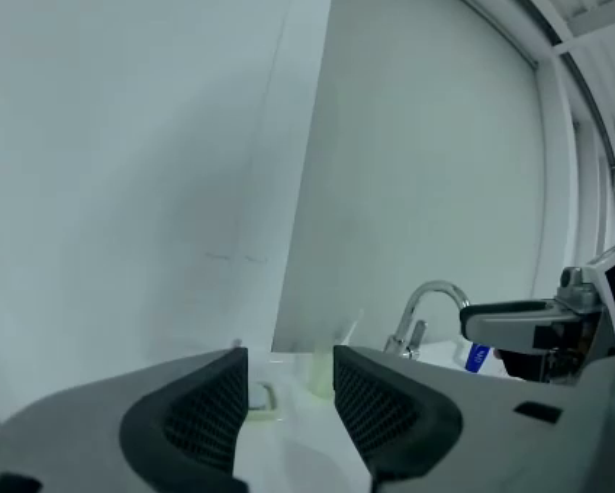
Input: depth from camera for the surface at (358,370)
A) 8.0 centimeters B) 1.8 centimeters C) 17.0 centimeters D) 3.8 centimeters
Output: A)
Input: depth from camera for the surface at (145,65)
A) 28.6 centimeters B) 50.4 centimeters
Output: A)
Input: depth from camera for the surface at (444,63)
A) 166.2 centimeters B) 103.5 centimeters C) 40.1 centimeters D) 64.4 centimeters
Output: D)
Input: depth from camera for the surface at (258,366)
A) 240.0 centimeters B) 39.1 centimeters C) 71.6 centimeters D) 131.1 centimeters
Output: B)
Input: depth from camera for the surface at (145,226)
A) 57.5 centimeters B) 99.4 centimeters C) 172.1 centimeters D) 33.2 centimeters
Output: D)
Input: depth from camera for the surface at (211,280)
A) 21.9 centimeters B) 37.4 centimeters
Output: B)
